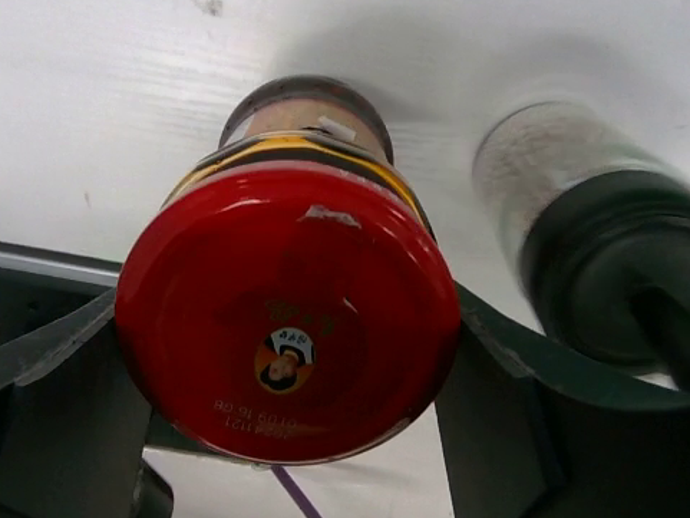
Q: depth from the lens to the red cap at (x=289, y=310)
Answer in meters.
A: The red cap at (x=289, y=310) sits 0.104 m from the camera.
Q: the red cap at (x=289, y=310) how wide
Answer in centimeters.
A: Measured across, the red cap at (x=289, y=310) comes to 6.4 cm.
